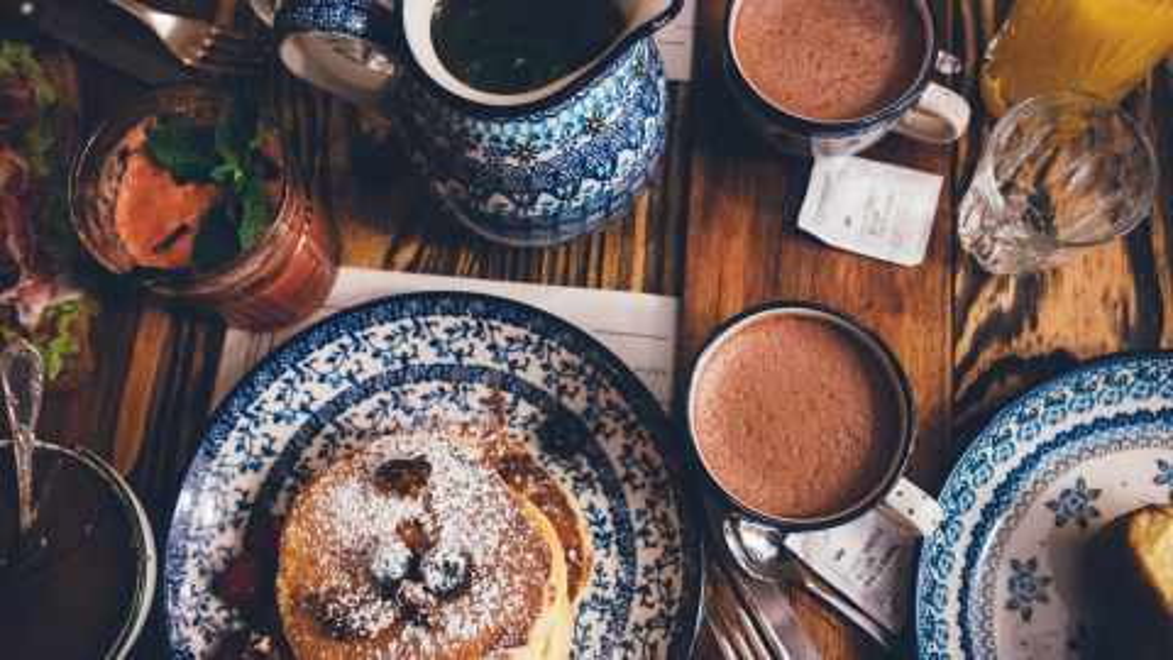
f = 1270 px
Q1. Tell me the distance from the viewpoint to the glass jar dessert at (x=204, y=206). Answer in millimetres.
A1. 483

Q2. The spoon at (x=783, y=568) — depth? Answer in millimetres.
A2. 493

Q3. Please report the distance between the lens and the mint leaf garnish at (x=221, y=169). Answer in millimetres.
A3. 474

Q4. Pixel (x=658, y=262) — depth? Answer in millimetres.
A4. 532

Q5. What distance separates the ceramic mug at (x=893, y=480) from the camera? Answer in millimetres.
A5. 460

